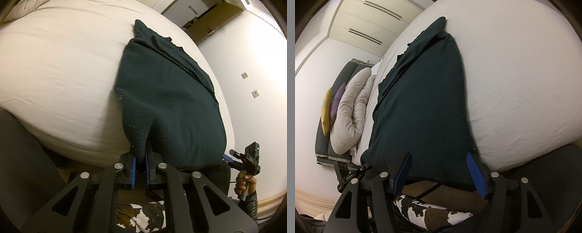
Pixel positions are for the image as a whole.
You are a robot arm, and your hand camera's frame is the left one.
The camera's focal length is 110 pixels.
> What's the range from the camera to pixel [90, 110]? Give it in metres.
Roughly 0.172m from the viewpoint.
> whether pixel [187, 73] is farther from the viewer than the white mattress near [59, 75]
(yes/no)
Yes.
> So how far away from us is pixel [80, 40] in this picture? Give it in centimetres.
18.3cm, roughly.
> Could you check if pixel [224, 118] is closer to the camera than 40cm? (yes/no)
No.
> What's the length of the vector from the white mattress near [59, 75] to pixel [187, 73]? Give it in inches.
Around 18.8in.
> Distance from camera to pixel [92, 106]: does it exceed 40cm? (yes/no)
No.
